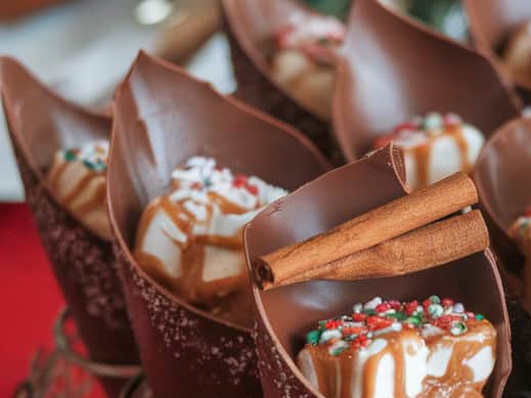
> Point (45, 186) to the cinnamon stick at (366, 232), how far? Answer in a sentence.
I'd say 116 mm.
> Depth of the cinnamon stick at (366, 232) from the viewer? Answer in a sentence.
It's roughly 462 mm from the lens.
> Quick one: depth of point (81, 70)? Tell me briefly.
814 mm or so.
